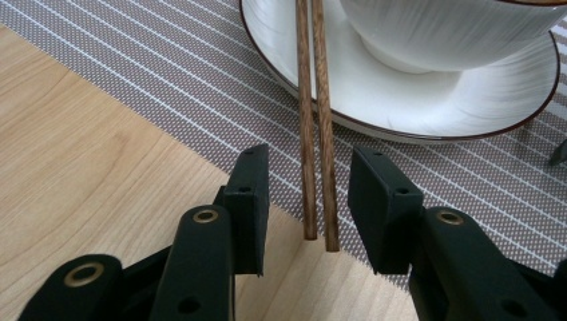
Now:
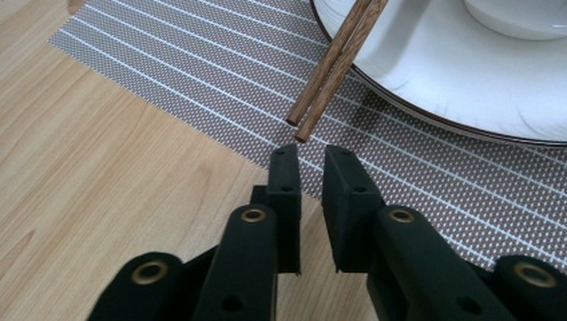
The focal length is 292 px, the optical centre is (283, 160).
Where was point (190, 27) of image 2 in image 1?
[127, 11]
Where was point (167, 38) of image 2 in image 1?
[101, 15]
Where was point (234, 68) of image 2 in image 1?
[165, 54]
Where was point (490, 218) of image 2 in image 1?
hidden
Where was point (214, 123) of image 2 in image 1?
[138, 98]
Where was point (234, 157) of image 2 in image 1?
[153, 129]
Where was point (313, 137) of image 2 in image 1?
[229, 121]
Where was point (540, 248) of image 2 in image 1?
hidden
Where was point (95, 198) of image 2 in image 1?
out of view
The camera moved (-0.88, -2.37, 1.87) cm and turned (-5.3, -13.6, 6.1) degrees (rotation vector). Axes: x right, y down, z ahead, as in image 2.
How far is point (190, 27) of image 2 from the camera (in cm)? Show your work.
Match in image 1: (127, 11)
Lens distortion: small
Without the rotation = (127, 11) rotated by (5.3, 13.6, -6.1) degrees = (187, 5)
Disparity in y = 5 - 27 = -22 px
Pixels from centre = 5 - 160 = -155 px
Depth = (focal length * move down - pixels from centre * move ahead) / disparity = (292 * (-2.37) - (-155) * 1.87) / (-22) = (-692.04 - (-289.85)) / (-22) = -402.19 / (-22) = 18.3 cm
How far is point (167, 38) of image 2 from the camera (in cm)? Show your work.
Match in image 1: (101, 15)
Lens distortion: small
Without the rotation = (101, 15) rotated by (5.3, 13.6, -6.1) degrees = (166, 15)
Disparity in y = 15 - 38 = -23 px
Pixels from centre = 15 - 160 = -145 px
Depth = (focal length * move down - pixels from centre * move ahead) / disparity = (292 * (-2.37) - (-145) * 1.87) / (-23) = (-692.04 - (-271.15)) / (-23) = -420.89 / (-23) = 18.3 cm
